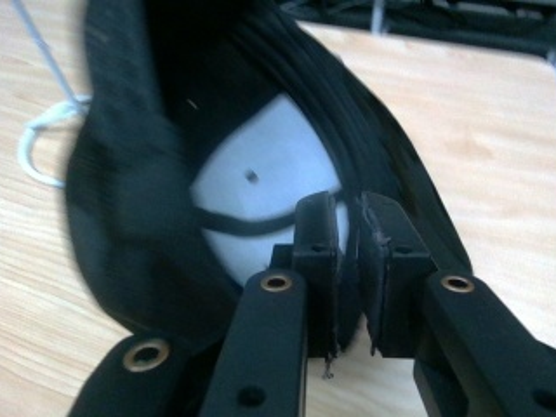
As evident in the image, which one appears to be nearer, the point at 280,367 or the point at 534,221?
the point at 280,367

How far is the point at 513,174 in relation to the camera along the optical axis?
0.968 feet

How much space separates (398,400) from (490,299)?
0.161 m

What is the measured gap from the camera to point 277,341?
0.057 metres

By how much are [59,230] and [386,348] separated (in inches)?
10.92

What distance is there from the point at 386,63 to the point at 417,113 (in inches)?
3.77

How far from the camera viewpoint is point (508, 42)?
5.257 feet

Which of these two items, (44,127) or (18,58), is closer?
(44,127)

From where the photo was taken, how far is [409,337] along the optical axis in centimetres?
7.9

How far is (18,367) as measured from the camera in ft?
0.738

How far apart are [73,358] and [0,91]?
0.337 metres

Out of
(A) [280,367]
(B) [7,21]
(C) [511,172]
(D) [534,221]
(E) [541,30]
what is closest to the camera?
(A) [280,367]

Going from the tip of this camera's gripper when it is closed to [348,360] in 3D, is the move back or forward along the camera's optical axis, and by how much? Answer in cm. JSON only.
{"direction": "forward", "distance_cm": 10.1}

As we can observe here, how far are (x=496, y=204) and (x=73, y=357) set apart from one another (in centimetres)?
30.2

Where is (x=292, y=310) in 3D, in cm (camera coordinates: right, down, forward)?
(0.3, 1.7, 6.4)

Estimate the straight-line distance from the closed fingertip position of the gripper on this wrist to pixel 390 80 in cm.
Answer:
33.2

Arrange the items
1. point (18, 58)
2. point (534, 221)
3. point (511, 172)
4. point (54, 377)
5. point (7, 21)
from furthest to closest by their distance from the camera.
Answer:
point (7, 21), point (18, 58), point (511, 172), point (534, 221), point (54, 377)

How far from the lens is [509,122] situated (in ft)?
1.109

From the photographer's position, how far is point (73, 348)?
22.9cm

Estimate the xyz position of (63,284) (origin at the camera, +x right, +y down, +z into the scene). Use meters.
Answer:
(-0.140, 0.050, 0.259)

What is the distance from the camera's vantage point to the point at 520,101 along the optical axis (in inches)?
14.10

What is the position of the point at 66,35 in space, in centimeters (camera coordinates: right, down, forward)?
(-26.7, -22.1, 50.0)

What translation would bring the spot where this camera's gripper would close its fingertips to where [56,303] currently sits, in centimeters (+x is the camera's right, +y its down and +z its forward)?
(-15.7, 5.4, 13.8)

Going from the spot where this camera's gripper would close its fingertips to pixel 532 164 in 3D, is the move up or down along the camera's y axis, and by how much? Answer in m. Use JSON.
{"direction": "up", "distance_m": 0.044}

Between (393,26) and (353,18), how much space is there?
0.668 feet

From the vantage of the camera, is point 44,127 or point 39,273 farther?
point 44,127

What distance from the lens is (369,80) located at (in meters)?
0.395
